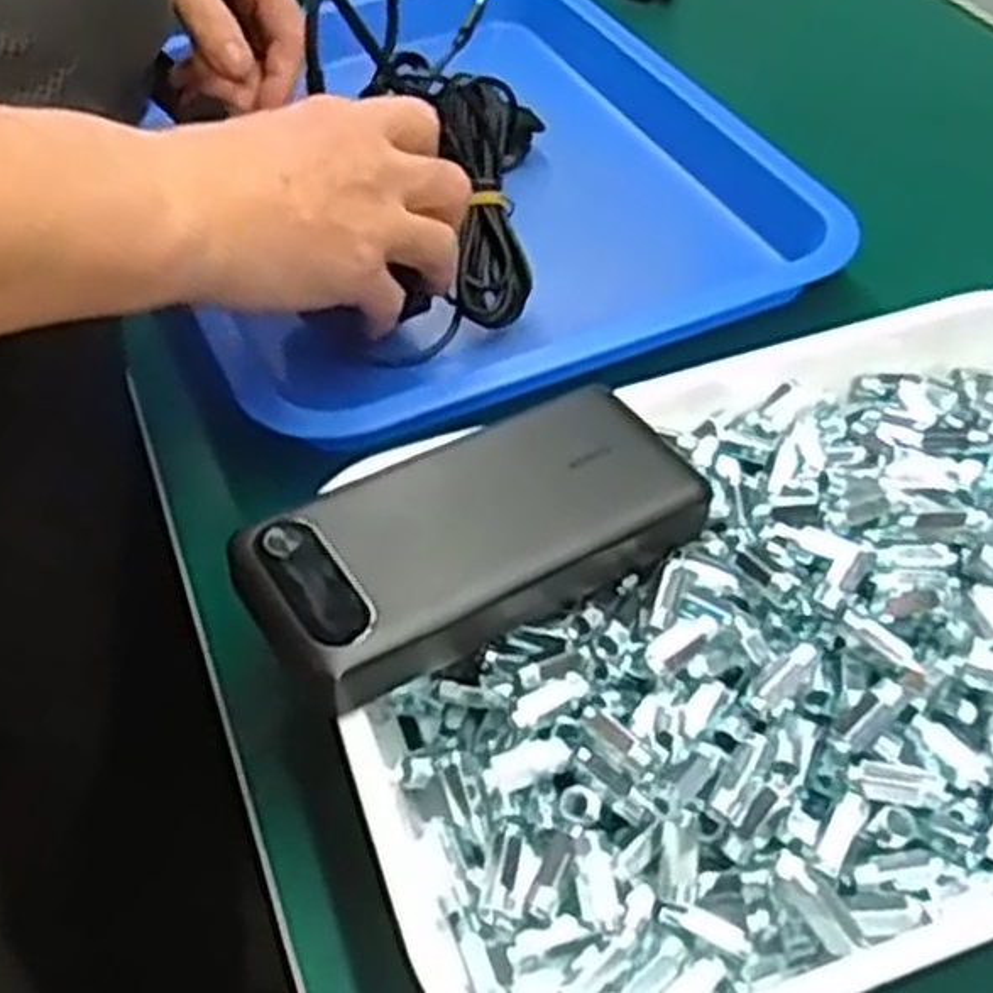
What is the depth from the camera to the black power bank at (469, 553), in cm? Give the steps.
Edges: (267, 639), (673, 449)
Actual size across the line of sight ~ 15.2 cm
Size in the image = sqrt((673 - 267)**2 + (639 - 449)**2) = 448 px
Focal length ~ 1270 px
Depth = focal length * actual size / size in the image = 1270 * 15.2 / 448 = 43.1 cm
